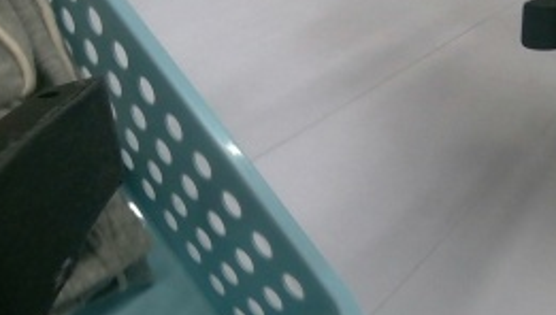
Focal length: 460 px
Can you estimate how far the spot at pixel (280, 139) is from the spot at pixel (88, 196)? (Unit: centimeters) Just the number.
Answer: 16.7
Let me know the depth of the spot at pixel (43, 45). (Unit: centimeters) Just the number.
Answer: 15.0
Is the spot at pixel (148, 60) set back farther from the camera than the spot at pixel (314, 228)? Reply YES or NO.
Answer: NO
the camera and the spot at pixel (280, 139) more than 20 centimeters apart? Reply YES or NO.
Answer: YES
Is the separation between the spot at pixel (307, 50) and the camera under 70 centimeters? Reply YES or NO.
Answer: YES
